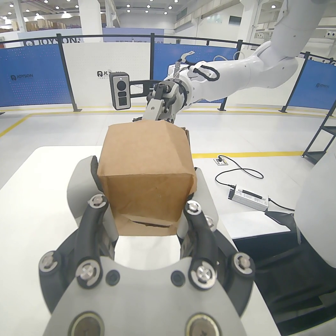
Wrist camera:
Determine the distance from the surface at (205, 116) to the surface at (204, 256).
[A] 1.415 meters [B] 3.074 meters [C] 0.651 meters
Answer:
[B] 3.074 meters
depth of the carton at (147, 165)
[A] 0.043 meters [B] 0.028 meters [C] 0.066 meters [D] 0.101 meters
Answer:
[D] 0.101 meters
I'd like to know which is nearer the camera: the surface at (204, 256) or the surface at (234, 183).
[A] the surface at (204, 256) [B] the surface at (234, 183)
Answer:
[A] the surface at (204, 256)
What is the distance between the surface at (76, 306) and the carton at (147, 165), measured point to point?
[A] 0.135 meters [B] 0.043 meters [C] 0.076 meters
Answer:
[C] 0.076 meters
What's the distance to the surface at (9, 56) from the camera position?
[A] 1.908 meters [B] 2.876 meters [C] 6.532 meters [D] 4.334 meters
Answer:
[A] 1.908 meters
